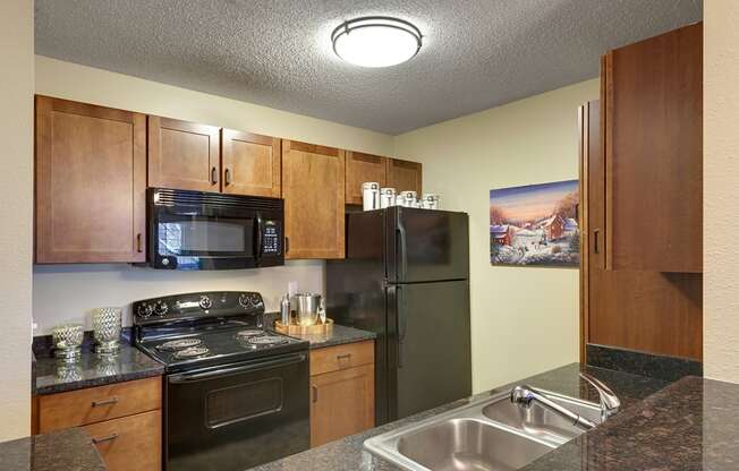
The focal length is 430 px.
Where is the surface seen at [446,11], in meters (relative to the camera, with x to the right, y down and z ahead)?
(0.33, -0.95, 1.82)

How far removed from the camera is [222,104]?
2.91m

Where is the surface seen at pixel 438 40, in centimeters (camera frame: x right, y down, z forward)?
(33, -95, 207)

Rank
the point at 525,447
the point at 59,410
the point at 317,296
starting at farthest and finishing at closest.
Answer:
the point at 317,296 > the point at 59,410 > the point at 525,447

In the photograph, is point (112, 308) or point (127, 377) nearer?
point (127, 377)

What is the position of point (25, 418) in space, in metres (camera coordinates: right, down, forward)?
(-1.11, 0.59, 1.38)

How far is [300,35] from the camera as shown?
204 cm

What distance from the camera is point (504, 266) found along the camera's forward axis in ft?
10.0

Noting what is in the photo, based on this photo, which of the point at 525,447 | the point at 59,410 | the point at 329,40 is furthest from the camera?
the point at 329,40

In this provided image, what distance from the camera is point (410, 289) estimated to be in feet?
9.27

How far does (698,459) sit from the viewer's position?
1.73 feet

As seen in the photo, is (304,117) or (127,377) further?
(304,117)

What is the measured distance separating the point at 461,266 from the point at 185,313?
76.4 inches

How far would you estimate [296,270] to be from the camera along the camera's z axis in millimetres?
3254

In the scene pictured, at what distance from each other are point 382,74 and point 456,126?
3.64ft

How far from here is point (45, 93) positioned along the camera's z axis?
2.28 metres

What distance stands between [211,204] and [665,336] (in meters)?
2.33

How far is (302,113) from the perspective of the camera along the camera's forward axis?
129 inches

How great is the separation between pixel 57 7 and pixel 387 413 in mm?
2743

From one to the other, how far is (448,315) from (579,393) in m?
1.41

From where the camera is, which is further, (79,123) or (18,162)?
(79,123)

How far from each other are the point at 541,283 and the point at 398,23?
187 cm

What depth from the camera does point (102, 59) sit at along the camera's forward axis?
2.31m
